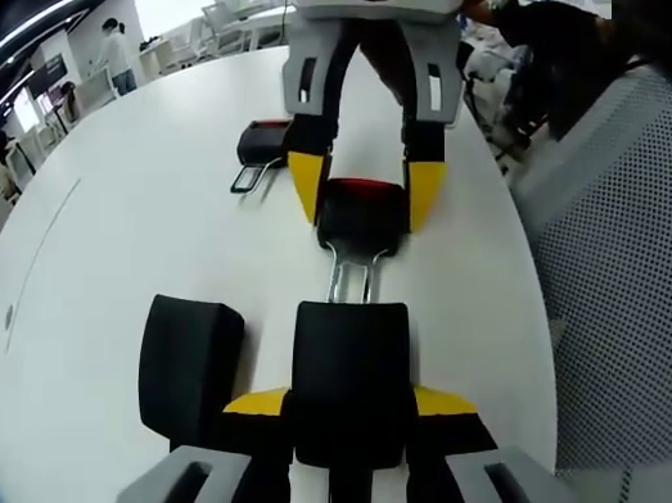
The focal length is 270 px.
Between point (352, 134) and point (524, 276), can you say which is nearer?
point (524, 276)

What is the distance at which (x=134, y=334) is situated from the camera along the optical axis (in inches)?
5.82

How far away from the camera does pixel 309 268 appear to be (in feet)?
0.555

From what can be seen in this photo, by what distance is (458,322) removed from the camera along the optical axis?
0.145 m

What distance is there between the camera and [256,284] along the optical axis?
0.543 ft

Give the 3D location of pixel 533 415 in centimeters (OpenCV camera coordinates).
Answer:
(11.7, 9.8, 10.7)

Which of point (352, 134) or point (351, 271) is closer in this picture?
point (351, 271)

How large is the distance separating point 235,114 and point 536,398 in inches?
15.52

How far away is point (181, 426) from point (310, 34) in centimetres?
21.8

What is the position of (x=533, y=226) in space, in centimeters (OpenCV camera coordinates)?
(17.2, -2.2, 19.0)

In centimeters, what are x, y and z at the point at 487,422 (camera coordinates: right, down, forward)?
(8.3, 9.5, 11.1)

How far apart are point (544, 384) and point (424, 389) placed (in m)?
0.099

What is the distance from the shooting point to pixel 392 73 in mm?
151

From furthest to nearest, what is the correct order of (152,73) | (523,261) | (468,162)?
(152,73)
(468,162)
(523,261)

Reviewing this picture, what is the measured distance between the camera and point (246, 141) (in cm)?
21.3

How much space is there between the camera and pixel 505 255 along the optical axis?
0.166 m

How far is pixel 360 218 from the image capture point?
0.161 metres

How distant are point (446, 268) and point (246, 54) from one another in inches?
23.47

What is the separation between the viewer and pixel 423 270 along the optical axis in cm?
16.4

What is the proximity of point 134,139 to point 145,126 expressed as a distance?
0.033 metres

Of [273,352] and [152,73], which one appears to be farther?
[152,73]

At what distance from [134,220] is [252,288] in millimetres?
156

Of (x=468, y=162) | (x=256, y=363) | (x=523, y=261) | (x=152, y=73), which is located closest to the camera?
(x=256, y=363)
